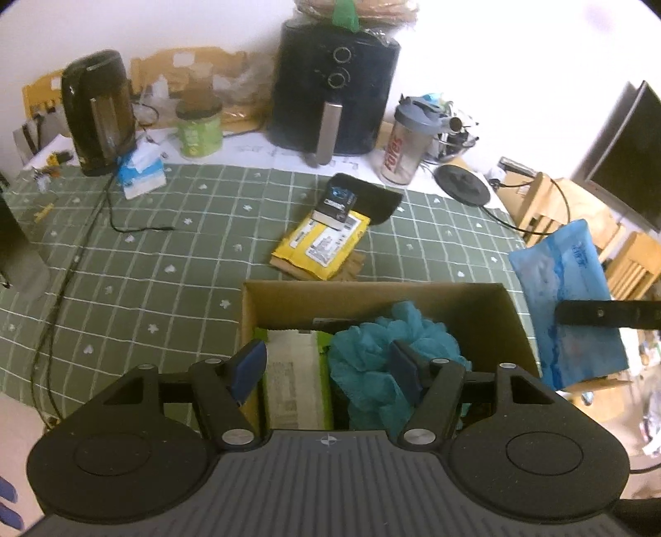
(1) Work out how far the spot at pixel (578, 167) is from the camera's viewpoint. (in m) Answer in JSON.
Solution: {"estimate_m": 0.933}
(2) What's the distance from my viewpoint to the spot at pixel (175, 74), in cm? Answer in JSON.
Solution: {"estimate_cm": 69.3}
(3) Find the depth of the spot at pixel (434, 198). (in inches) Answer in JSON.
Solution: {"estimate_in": 25.1}
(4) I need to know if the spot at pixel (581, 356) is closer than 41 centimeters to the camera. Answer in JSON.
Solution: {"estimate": true}
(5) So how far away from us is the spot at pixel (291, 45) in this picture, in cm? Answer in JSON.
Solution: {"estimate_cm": 45.6}
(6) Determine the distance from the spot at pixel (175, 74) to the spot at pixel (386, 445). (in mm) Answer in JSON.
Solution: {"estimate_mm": 1022}
